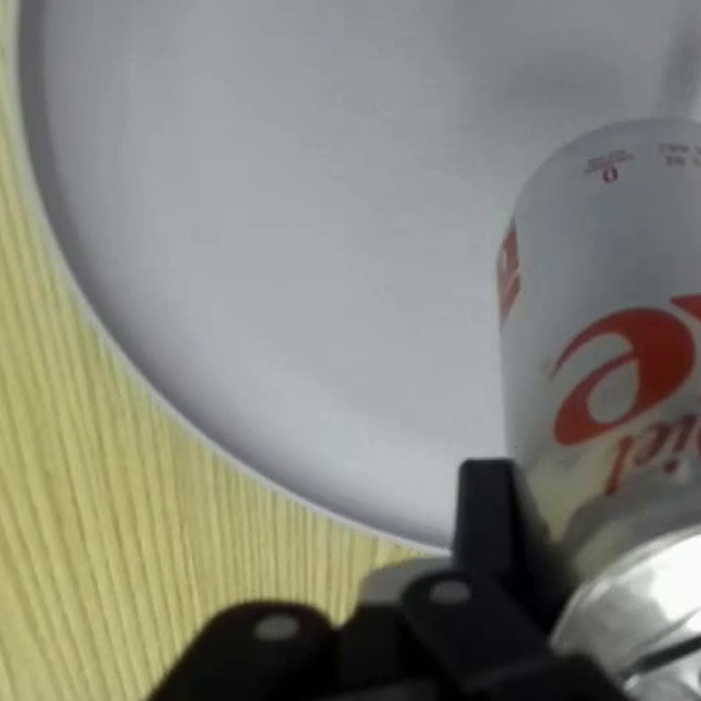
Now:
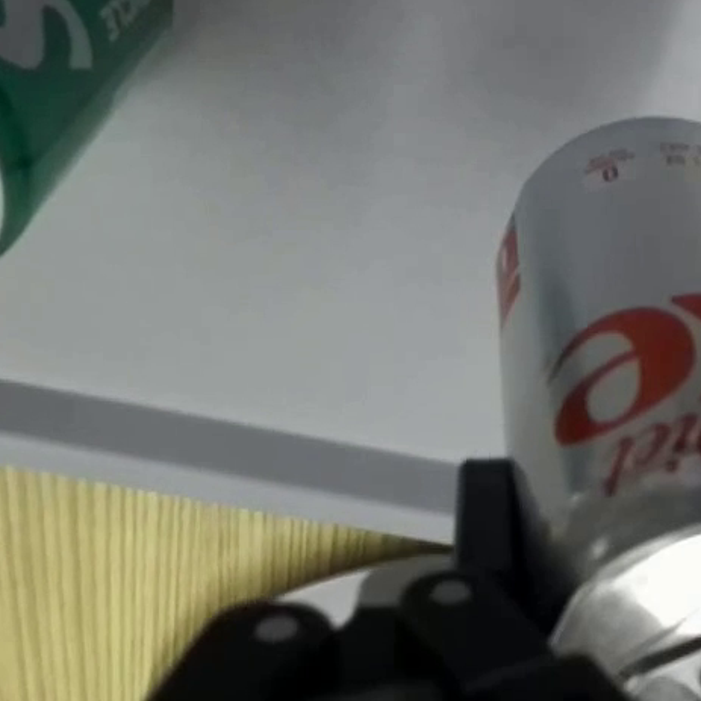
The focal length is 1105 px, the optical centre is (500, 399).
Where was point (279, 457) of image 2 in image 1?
out of view
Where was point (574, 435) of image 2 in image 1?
moved
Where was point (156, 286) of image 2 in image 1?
out of view
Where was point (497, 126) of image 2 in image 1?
out of view
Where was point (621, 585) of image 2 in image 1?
moved
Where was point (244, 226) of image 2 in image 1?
out of view
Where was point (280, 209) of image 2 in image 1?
out of view
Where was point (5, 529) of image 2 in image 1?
out of view
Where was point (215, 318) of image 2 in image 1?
out of view
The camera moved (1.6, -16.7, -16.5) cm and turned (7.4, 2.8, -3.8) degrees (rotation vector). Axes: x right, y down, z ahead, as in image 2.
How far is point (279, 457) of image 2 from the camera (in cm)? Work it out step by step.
Same point in image 1: out of view, so can't triangulate
Estimated depth ≈ 33.7 cm
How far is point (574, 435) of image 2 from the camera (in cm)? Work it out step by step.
Same point in image 1: it moved, so can't triangulate
Estimated depth ≈ 14.4 cm
